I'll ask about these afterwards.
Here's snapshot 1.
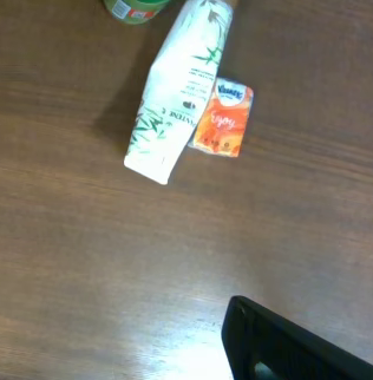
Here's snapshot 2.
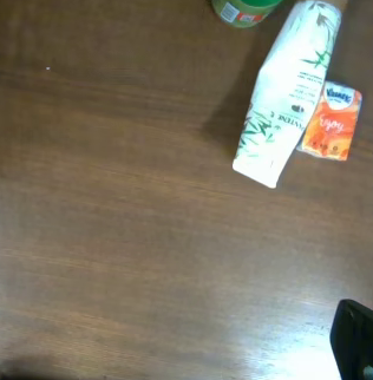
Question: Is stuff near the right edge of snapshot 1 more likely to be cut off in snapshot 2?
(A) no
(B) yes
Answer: B

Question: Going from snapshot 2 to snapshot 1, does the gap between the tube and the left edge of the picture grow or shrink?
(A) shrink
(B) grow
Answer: A

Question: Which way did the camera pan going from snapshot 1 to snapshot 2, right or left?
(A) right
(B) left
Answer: B

